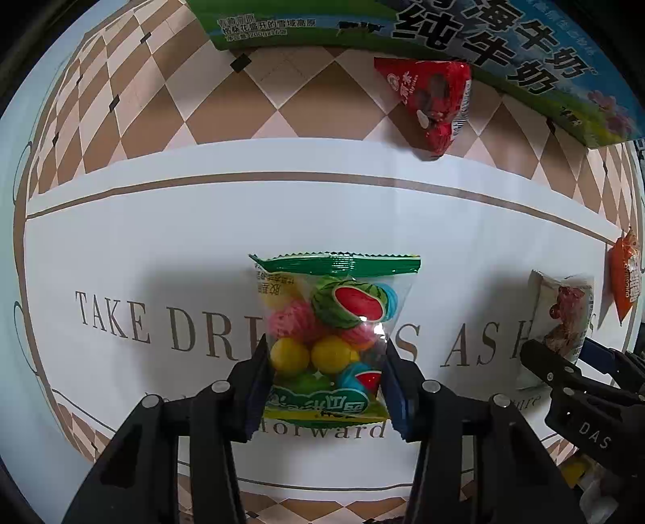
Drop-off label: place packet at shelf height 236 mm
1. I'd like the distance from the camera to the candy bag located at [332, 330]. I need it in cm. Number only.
9
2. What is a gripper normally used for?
Grasping and holding objects
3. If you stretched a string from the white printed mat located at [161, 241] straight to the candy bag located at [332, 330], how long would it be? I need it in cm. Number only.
12
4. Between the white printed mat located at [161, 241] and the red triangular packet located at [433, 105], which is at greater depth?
white printed mat
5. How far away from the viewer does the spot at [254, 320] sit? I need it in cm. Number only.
14
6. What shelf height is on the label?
236 mm
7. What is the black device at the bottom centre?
Gripper
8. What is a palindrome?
A palindrome is a word or phrase that reads the same forwards and backwards.
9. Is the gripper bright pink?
No, the gripper is black.
